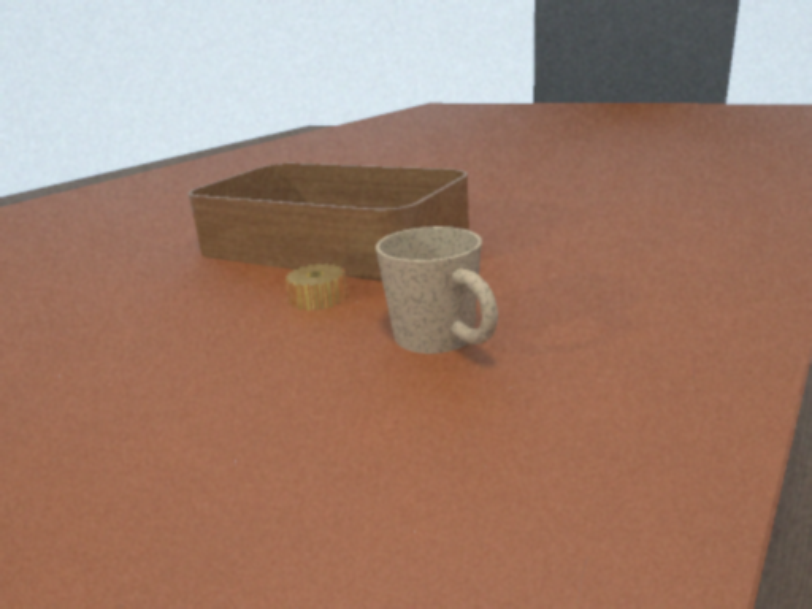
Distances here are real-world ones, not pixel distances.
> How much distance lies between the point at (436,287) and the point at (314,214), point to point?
20.4 centimeters
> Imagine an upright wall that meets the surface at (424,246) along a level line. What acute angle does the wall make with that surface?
5°
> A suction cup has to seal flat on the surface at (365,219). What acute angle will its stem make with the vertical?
90°
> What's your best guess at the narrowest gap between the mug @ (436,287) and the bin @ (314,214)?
7.6 centimeters
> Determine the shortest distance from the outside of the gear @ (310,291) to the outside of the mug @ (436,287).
6.9 centimeters
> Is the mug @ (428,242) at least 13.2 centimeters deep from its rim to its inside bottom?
No
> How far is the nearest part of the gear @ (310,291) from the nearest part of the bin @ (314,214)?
2.6 centimeters
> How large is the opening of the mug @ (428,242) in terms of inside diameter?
6.8 centimeters
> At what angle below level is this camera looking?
24°
